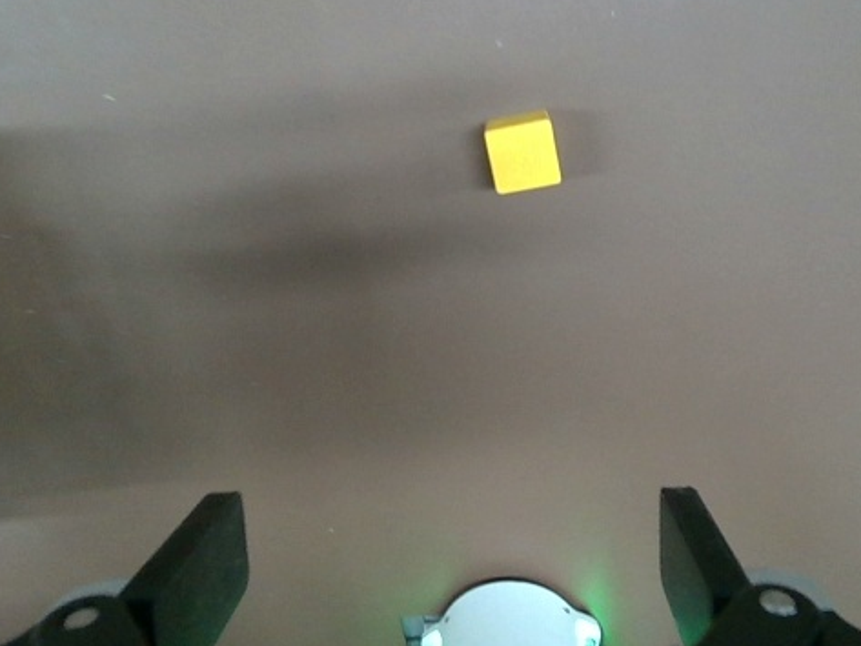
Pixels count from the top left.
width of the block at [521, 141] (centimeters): 5.1
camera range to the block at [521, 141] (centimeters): 53.1
